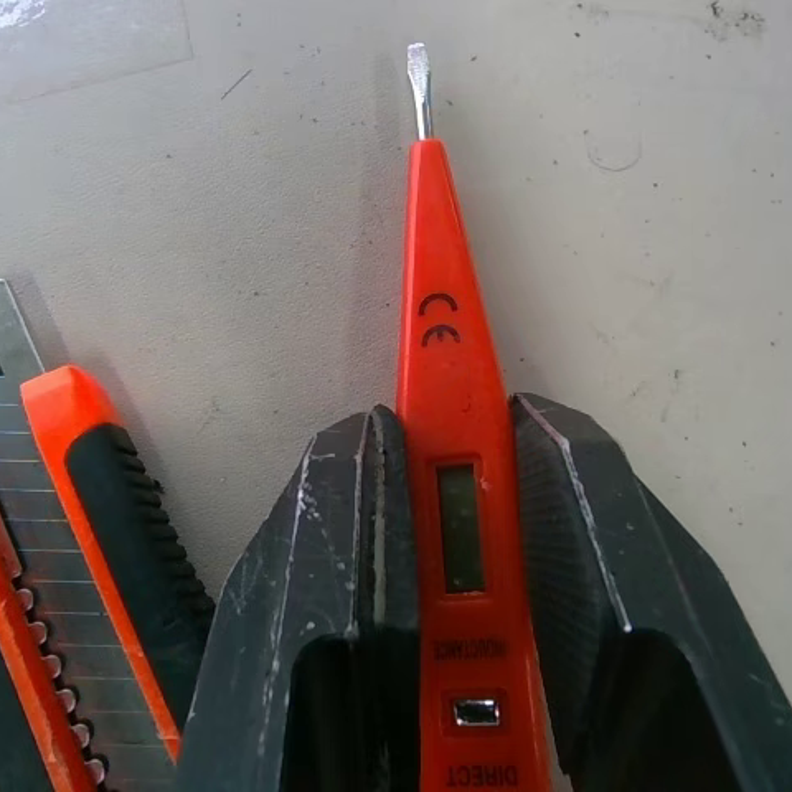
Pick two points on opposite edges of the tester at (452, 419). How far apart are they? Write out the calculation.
Physical size ≈ 1.5 cm
Edges: (402, 423), (511, 416)
Size in pixels = √((511 - 402)² + (423 - 416)²) = 109 px
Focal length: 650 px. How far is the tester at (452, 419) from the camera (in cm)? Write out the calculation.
Depth = focal length · physical size / size in pixels = 650 · 1.5 / 109 = 8.9 cm
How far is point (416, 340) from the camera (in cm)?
9.2
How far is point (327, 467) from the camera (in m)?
0.073
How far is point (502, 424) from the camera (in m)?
0.089
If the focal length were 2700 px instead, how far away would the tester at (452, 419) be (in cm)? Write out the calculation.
Depth = focal length · physical size / size in pixels = 2700 · 1.5 / 109 = 37.2 cm
